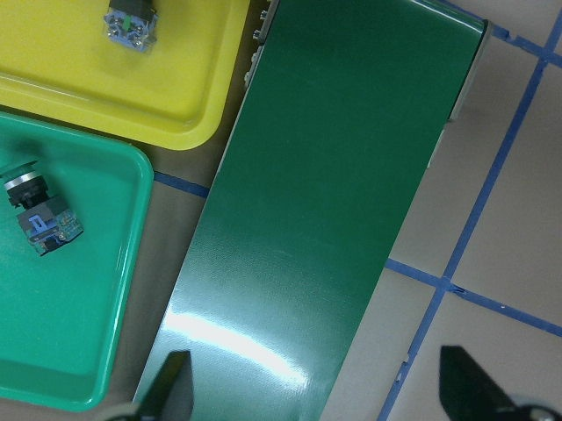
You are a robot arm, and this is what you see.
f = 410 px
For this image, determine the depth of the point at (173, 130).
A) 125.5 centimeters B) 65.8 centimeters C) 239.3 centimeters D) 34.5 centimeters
D

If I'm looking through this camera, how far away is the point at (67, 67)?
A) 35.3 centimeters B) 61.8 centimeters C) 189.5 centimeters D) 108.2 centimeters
A

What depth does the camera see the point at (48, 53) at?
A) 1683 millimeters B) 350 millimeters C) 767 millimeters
B

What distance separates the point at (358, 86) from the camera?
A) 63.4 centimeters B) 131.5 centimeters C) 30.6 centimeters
C

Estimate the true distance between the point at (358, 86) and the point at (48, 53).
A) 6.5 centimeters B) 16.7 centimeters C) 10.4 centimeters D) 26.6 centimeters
D

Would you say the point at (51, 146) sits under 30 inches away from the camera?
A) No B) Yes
B

